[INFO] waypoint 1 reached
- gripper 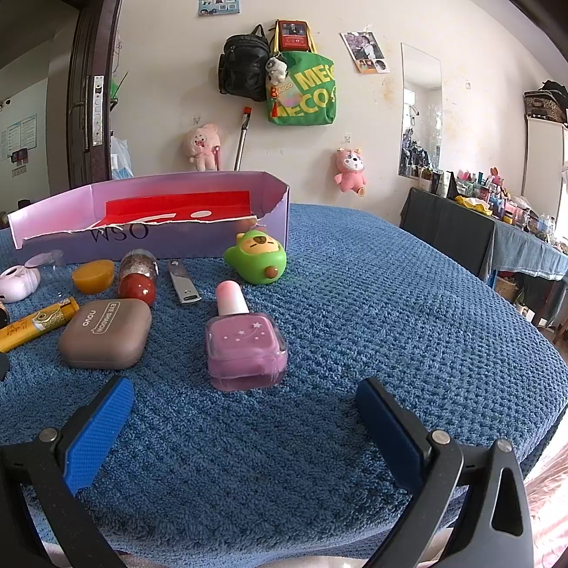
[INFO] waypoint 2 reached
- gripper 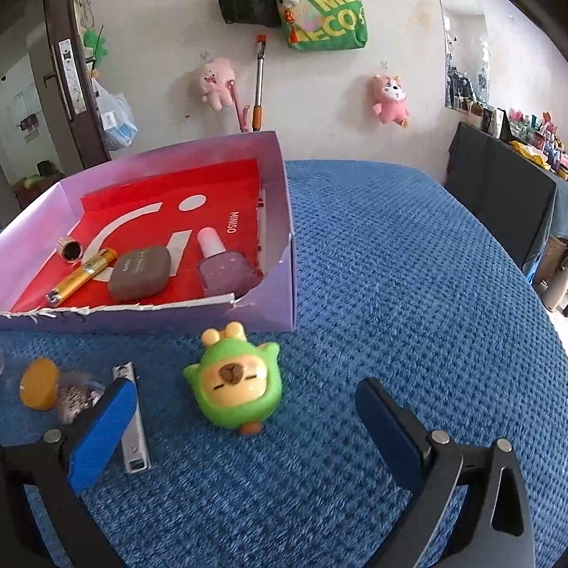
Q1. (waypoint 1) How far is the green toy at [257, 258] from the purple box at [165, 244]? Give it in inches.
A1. 3.8

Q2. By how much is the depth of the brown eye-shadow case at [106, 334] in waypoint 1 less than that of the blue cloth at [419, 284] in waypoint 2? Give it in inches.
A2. 1.9

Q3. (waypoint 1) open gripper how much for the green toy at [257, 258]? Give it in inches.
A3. 1.7

